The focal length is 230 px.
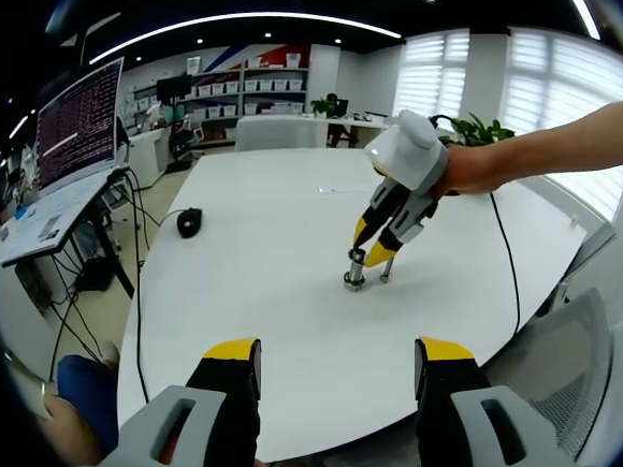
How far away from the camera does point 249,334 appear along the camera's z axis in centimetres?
27.4

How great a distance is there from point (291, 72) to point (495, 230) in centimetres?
486.3

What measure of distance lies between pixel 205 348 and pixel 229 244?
0.753 feet

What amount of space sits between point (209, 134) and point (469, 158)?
4866 millimetres

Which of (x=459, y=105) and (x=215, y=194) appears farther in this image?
(x=459, y=105)

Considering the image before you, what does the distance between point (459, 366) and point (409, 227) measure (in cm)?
20.4

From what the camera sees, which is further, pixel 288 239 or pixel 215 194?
pixel 215 194

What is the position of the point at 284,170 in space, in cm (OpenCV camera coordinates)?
(-10.6, -24.0, 83.5)

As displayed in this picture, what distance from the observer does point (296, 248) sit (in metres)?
0.434

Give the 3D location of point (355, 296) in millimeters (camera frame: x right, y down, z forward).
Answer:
(67, 98, 337)

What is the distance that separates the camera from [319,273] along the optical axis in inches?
14.91

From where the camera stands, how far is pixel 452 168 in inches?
8.30

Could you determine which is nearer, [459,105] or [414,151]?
[414,151]

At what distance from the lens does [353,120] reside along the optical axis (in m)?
2.988

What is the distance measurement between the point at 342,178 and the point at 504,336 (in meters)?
0.682

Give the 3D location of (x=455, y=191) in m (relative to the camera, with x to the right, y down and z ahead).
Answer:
(0.175, -0.054, 0.235)

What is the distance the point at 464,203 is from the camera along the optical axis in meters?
0.708

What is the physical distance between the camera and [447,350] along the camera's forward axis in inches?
3.13

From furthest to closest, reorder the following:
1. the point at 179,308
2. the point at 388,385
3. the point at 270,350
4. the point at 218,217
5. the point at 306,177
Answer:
the point at 306,177 → the point at 218,217 → the point at 179,308 → the point at 270,350 → the point at 388,385

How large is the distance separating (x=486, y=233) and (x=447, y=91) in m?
3.217

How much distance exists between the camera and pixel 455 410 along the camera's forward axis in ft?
0.142

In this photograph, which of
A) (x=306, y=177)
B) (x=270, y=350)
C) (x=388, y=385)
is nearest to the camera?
(x=388, y=385)

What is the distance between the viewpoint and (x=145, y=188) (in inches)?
98.63
